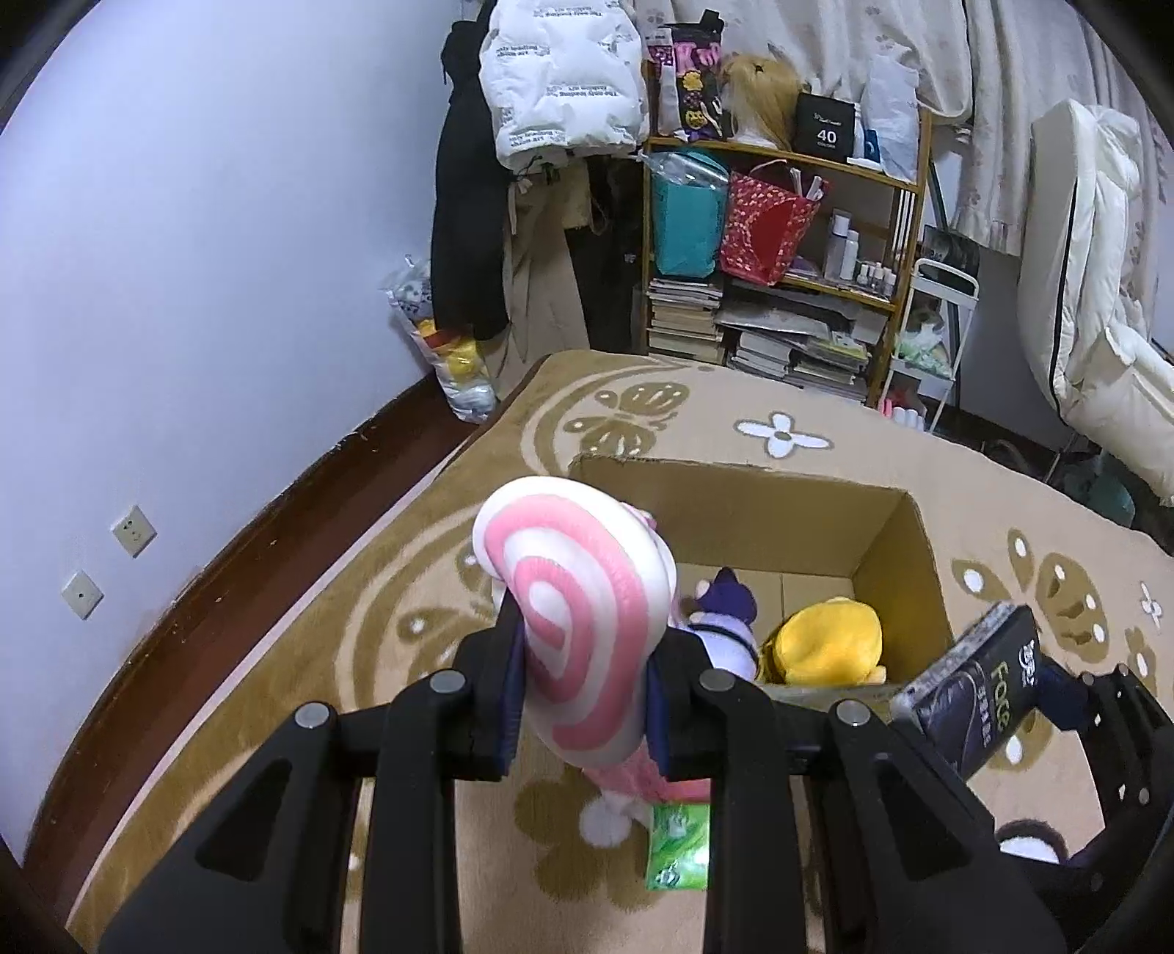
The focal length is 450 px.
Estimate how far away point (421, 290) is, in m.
1.032
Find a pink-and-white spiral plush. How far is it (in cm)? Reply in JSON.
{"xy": [579, 624], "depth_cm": 9.2}
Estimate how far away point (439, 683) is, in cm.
7.7
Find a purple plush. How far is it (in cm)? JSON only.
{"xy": [723, 624], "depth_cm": 26.4}
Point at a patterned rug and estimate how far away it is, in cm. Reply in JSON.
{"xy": [412, 557], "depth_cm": 39.6}
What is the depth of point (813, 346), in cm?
107.4
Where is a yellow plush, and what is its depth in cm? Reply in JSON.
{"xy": [825, 638], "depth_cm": 25.4}
